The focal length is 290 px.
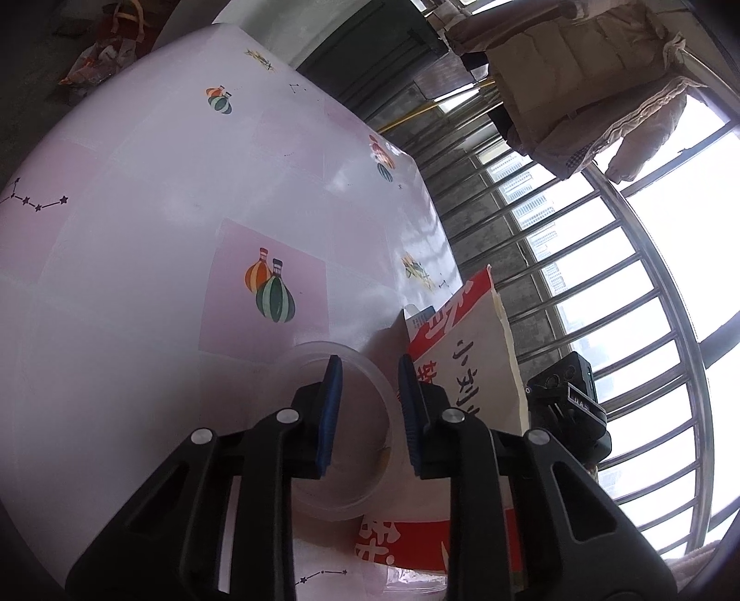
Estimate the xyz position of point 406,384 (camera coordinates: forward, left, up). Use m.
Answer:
(0.101, -0.013, -0.033)

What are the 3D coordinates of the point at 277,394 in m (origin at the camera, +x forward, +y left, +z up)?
(0.141, 0.051, -0.054)

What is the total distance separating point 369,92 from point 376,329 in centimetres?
91.3

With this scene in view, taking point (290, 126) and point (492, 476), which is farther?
point (290, 126)

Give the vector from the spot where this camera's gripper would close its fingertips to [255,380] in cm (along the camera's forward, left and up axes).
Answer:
(1.4, 6.4, -1.3)

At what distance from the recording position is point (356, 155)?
1.304ft

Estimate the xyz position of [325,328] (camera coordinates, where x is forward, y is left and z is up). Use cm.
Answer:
(20.3, 3.3, -2.4)

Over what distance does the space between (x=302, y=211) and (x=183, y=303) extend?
0.471ft

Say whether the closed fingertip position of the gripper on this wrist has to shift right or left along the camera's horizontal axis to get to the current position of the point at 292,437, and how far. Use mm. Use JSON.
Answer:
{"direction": "left", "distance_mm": 22}

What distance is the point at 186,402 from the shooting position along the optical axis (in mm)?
108

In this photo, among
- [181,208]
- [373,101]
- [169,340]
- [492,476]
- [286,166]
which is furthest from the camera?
[373,101]

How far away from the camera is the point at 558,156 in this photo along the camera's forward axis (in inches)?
25.44

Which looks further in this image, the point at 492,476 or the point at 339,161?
the point at 339,161

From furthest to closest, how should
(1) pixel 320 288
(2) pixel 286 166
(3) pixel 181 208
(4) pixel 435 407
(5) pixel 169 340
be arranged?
(2) pixel 286 166 → (1) pixel 320 288 → (3) pixel 181 208 → (5) pixel 169 340 → (4) pixel 435 407

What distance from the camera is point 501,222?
3.577 ft

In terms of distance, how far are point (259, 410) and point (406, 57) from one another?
1.024 meters

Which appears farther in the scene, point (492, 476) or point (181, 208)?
point (181, 208)

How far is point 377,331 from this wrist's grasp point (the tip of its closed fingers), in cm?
11.8

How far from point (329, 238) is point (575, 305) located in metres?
0.902

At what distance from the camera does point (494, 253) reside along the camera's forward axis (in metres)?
1.070

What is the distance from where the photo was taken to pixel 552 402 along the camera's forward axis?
0.587 feet

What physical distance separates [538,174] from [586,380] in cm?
111.5

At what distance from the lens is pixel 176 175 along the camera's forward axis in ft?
0.481

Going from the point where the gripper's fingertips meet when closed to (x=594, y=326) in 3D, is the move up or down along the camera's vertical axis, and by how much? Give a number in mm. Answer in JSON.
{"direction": "down", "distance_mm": 66}

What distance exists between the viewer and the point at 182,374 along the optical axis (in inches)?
4.41

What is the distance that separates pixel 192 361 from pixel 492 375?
0.490 feet

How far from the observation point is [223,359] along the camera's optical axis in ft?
0.438
